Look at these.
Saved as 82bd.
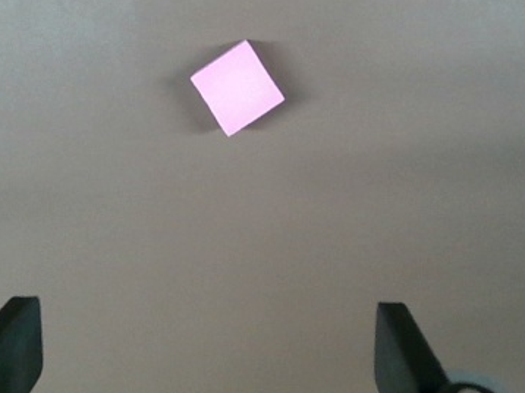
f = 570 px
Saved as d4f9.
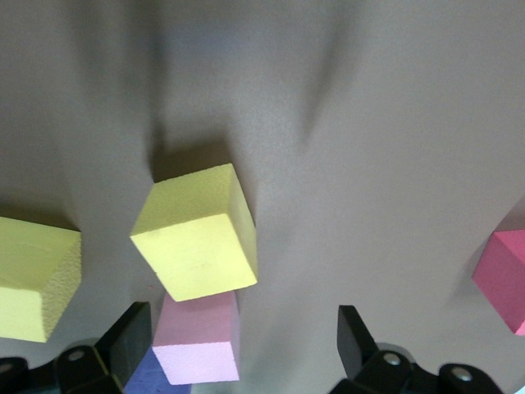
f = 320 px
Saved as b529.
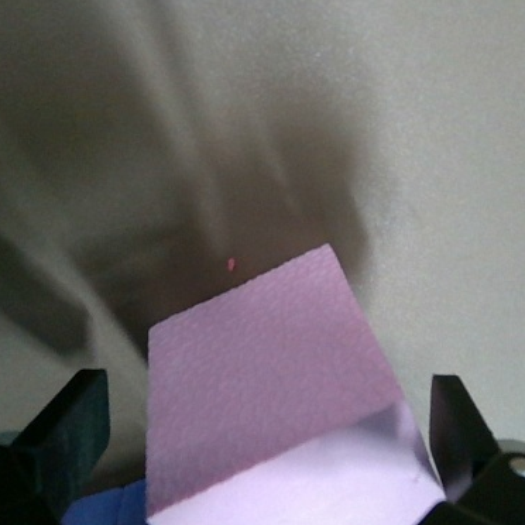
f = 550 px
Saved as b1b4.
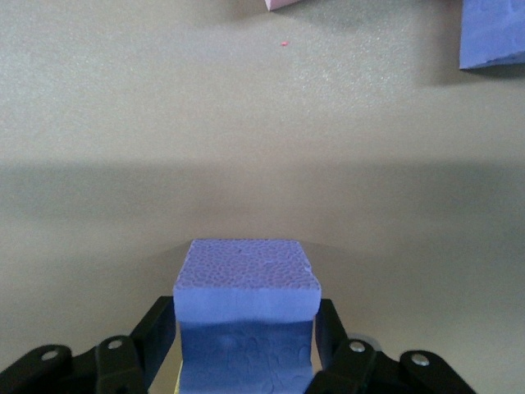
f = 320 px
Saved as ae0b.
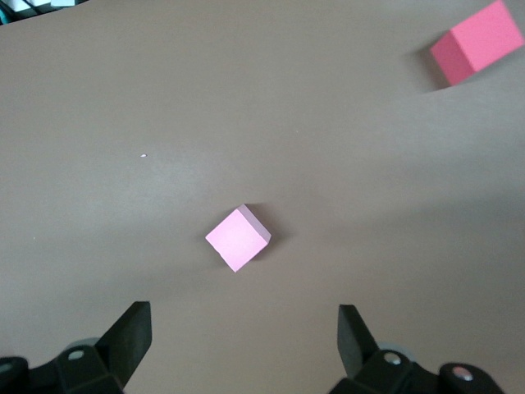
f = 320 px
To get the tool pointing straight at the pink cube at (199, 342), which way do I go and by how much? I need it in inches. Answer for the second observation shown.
1.6 left, 2.0 down
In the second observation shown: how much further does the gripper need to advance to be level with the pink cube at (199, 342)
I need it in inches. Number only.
2.9
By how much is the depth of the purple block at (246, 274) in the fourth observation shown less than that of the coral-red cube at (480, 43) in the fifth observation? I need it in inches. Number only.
9.4
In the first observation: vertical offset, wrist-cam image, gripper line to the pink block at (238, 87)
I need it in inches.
2.3 up
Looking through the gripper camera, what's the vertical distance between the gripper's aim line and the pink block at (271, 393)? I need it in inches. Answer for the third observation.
0.9 up
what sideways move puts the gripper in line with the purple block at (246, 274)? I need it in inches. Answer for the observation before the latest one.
0.1 right
